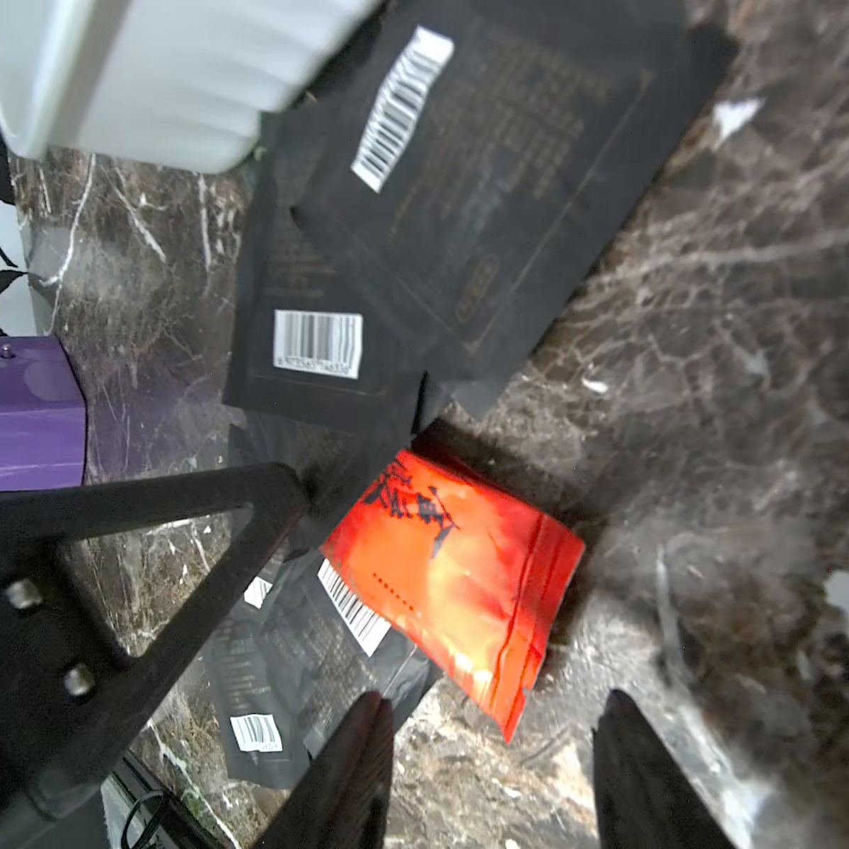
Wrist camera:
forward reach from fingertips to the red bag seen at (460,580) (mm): 27
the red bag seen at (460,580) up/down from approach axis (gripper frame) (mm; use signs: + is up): +6
